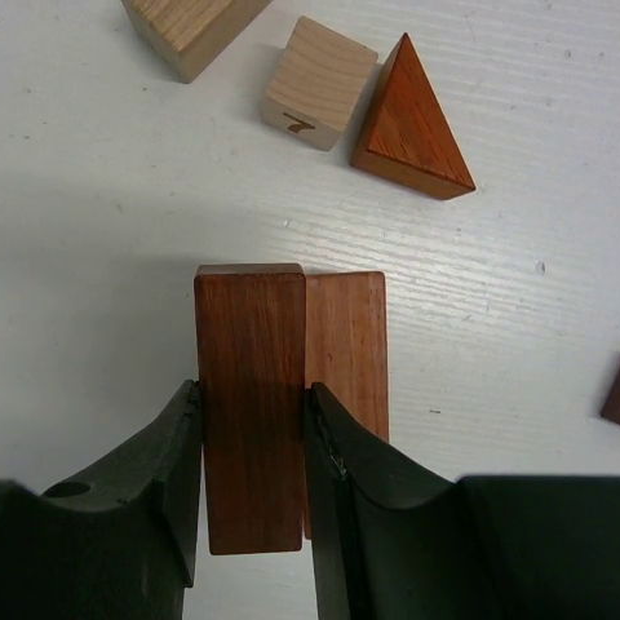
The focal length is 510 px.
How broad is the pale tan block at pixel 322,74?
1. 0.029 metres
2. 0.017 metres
1.
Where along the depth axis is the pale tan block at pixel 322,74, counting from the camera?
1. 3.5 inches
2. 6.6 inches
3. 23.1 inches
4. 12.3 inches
2.
